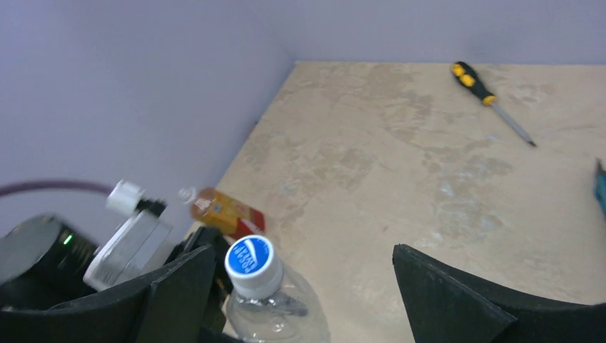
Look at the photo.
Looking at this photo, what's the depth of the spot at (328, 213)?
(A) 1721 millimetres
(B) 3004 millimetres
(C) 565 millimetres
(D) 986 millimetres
(C) 565 millimetres
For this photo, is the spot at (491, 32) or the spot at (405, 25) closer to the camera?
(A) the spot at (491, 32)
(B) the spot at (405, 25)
(A) the spot at (491, 32)
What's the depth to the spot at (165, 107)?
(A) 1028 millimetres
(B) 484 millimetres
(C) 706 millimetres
(C) 706 millimetres
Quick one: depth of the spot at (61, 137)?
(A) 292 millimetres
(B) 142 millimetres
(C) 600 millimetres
(C) 600 millimetres
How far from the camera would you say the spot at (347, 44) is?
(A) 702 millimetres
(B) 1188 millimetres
(A) 702 millimetres
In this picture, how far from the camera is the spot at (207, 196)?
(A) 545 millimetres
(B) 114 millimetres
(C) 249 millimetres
(A) 545 millimetres
